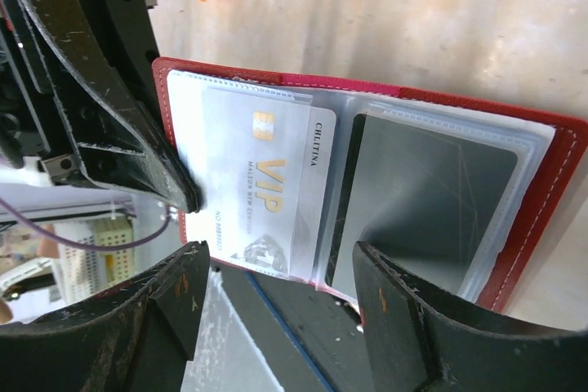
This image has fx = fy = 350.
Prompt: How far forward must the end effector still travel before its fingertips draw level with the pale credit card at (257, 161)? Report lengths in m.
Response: 0.026 m more.

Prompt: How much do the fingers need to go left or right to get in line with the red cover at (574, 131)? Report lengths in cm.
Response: 8.8 cm right to line up with the red cover at (574, 131).

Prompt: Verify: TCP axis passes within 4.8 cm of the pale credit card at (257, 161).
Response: yes

